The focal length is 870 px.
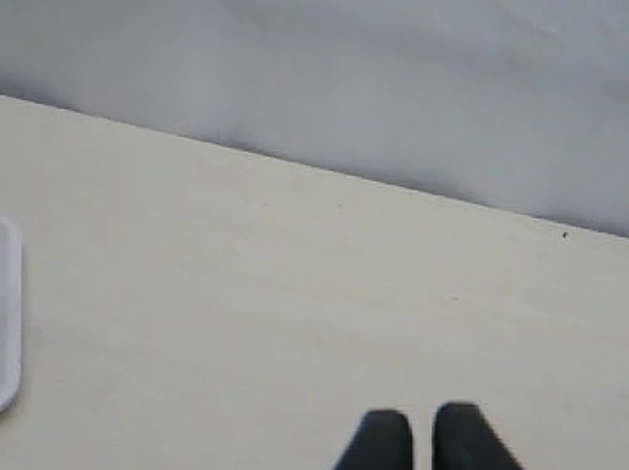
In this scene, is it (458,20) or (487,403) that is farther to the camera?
(458,20)

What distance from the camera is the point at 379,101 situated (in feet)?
2.249

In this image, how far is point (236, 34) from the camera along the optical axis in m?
0.681

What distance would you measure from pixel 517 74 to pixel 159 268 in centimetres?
31.4

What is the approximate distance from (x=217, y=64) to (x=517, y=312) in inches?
12.08

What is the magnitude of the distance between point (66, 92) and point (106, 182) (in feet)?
0.460

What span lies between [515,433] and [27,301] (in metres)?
0.268

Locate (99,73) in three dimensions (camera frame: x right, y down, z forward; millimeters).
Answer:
(-168, -127, 711)

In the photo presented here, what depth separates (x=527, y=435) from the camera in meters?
0.450

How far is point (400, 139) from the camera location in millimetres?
696

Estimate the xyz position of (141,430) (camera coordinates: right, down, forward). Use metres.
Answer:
(-0.079, 0.090, 0.405)

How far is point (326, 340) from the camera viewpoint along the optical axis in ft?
1.624

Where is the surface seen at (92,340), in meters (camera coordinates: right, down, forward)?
(-0.113, 0.055, 0.458)

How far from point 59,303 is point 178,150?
23.3cm

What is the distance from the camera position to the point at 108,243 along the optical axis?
54.5cm

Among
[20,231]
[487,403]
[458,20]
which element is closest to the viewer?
[487,403]

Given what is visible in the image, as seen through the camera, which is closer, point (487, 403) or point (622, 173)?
point (487, 403)

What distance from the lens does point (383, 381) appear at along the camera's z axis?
0.469 m

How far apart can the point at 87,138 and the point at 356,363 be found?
31.2 centimetres

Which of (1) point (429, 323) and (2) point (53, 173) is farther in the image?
(2) point (53, 173)

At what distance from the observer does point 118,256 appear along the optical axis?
53.5cm

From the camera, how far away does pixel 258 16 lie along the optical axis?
673 millimetres

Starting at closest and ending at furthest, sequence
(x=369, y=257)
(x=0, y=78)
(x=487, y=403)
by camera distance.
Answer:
1. (x=487, y=403)
2. (x=369, y=257)
3. (x=0, y=78)
